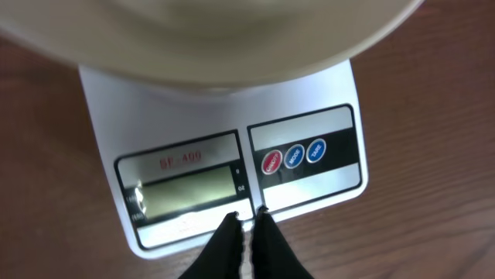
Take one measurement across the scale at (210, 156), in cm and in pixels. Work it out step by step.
Actual span ≈ 14.9 cm
Edges: (103, 166), (358, 102)
Span in pixels = √((358 - 103)² + (166 - 102)²) = 263 px
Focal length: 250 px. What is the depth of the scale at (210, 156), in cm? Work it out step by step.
Distance from the camera = focal length × actual span / span in pixels = 250 × 14.9 / 263 = 14.2 cm
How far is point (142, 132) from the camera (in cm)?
13.2
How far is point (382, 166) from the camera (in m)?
0.182
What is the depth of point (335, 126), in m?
0.153
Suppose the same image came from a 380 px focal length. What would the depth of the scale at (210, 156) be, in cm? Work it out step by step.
Distance from the camera = focal length × actual span / span in pixels = 380 × 14.9 / 263 = 21.5 cm
